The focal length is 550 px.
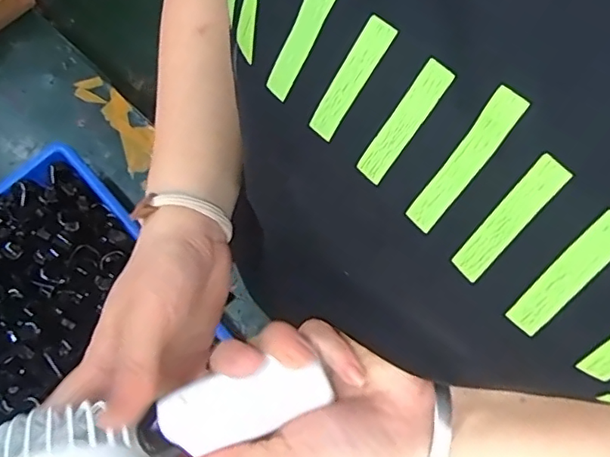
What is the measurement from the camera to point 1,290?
0.559 m

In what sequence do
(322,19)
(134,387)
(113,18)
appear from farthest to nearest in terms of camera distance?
1. (113,18)
2. (134,387)
3. (322,19)

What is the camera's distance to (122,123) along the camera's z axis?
2.180 ft

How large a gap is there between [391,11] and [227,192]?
0.605ft

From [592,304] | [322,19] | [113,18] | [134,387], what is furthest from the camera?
[113,18]

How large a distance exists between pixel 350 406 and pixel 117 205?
14.42 inches

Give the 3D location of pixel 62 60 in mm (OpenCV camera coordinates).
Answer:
(-315, -219, 688)

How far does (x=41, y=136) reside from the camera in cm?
65.5

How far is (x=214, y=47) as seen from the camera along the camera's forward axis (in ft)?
1.137

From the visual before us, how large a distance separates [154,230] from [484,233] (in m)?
0.191

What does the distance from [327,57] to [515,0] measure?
0.069m

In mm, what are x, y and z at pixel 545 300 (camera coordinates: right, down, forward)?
(80, 23, 191)

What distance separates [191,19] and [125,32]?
53.12 inches

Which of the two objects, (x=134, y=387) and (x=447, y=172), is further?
(x=134, y=387)

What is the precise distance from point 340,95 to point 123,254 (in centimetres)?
39.2

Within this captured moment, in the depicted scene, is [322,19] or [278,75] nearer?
[322,19]

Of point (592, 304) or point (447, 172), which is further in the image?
point (447, 172)

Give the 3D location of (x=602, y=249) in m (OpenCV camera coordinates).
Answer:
(0.091, 0.006, 0.176)

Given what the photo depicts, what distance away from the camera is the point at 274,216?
29.8cm

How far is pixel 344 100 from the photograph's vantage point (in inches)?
8.35

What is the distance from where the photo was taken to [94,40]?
60.13 inches

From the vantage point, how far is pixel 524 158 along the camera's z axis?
0.611 feet

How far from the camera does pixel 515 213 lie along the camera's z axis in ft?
0.630
